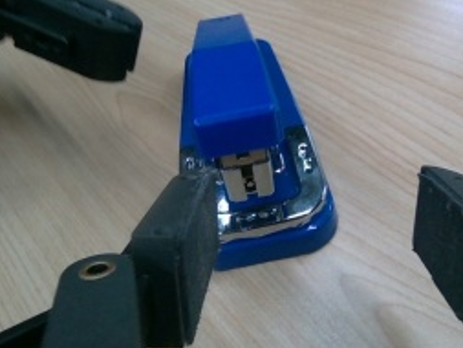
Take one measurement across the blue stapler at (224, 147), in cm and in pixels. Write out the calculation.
Actual size ≈ 5.5 cm
Edge pixels: (179, 164), (303, 119)
Apparent size = √((303 - 179)² + (164 - 119)²) = 132 px
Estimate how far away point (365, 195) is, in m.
0.160
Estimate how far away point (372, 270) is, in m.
0.138
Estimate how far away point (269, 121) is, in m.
0.107
